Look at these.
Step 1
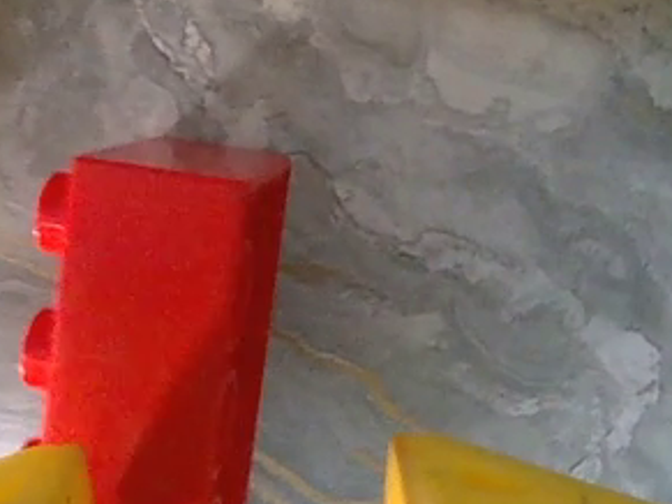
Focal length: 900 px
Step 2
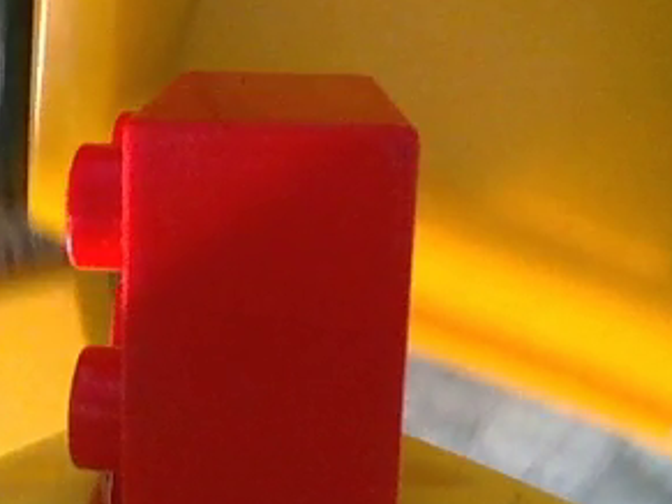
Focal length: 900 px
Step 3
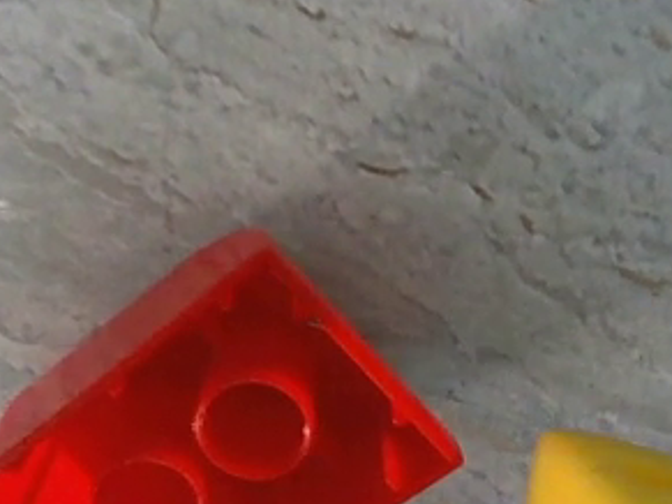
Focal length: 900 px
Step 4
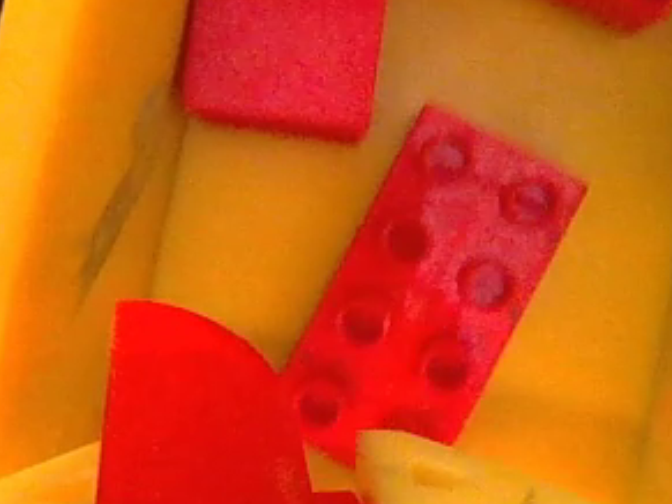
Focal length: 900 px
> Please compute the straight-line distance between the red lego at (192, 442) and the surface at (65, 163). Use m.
0.054 meters
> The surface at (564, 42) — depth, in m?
0.177 meters
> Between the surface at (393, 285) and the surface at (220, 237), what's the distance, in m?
0.039 meters
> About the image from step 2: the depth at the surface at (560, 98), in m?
0.166 meters
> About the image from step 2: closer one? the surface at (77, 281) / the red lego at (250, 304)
The red lego at (250, 304)
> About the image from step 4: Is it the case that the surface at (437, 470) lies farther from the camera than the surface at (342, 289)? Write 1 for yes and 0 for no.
0
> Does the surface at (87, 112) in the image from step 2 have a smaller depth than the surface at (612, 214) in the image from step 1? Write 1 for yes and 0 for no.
1
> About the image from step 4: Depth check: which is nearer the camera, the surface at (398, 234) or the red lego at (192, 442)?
The red lego at (192, 442)
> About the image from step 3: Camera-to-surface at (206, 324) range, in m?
0.100 meters
